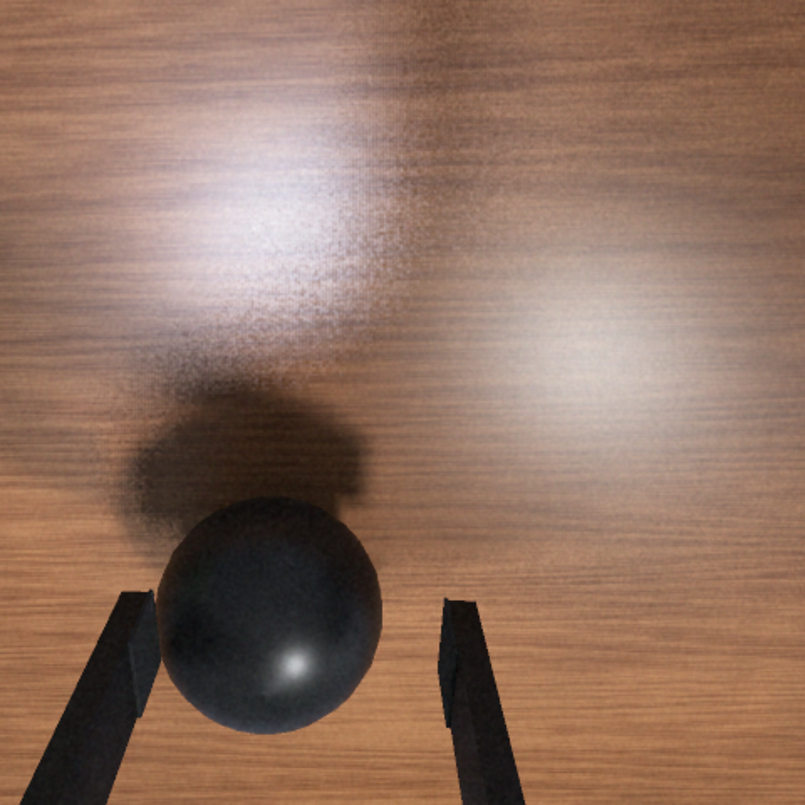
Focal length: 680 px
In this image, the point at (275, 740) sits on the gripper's left.
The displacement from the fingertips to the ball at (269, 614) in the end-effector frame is 0.6 centimeters to the left, 0.8 centimeters up and 0.4 centimeters back.
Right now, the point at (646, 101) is 14.1 centimeters from the gripper tips.
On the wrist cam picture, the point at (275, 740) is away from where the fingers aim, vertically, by 8.9 centimeters down.
